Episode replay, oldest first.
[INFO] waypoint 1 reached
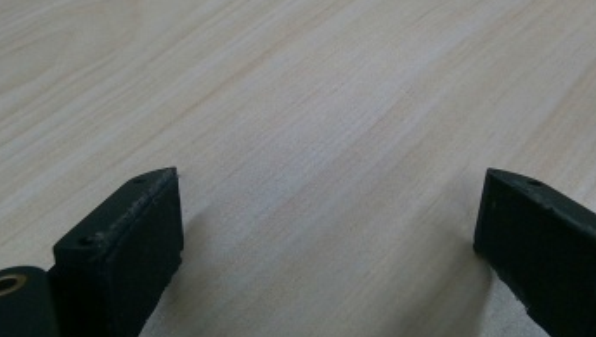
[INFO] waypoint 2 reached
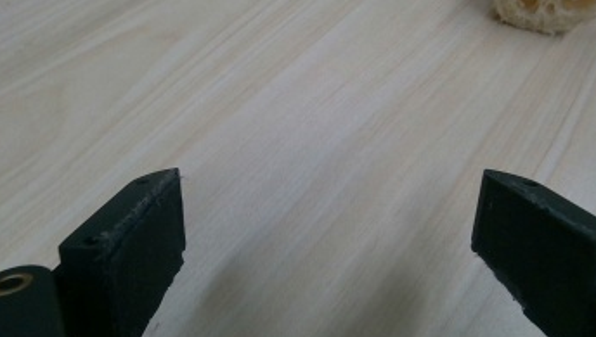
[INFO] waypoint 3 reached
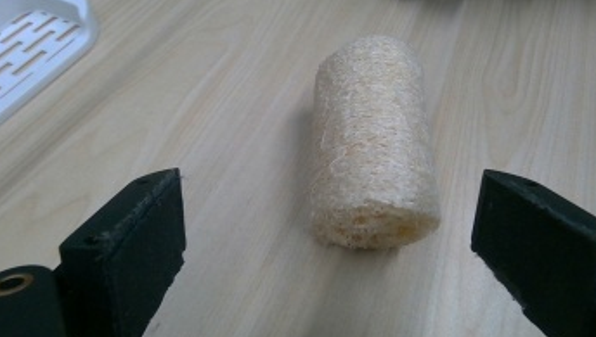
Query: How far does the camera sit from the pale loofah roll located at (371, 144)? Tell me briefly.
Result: Looks like 12.9 cm.
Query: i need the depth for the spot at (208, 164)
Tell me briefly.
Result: 17.8 cm, roughly.
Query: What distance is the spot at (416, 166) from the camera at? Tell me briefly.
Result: That's 12.8 cm.
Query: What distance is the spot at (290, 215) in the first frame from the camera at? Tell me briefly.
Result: I'd estimate 11.0 cm.
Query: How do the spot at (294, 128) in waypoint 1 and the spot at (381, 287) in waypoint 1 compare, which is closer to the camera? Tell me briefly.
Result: The spot at (381, 287) in waypoint 1, I think.
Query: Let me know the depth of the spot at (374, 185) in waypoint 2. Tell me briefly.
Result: Approximately 13.6 cm.
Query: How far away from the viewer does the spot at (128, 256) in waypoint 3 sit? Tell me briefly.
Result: 6.9 cm from the camera.
